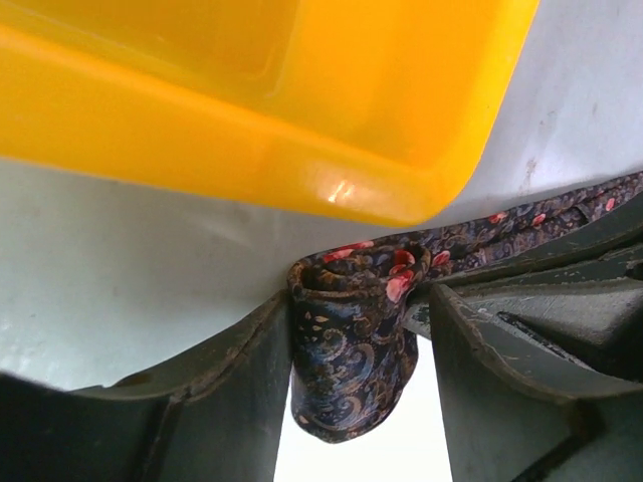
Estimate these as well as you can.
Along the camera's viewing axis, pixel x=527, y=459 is 0.061 m out.
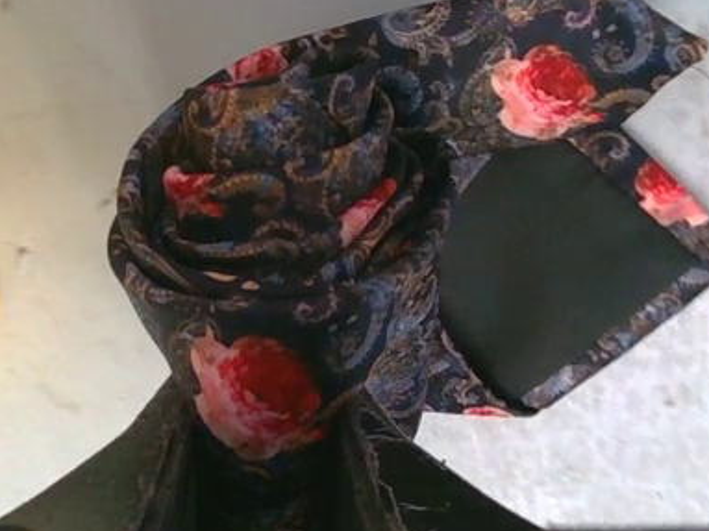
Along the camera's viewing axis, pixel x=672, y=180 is 0.165 m out.
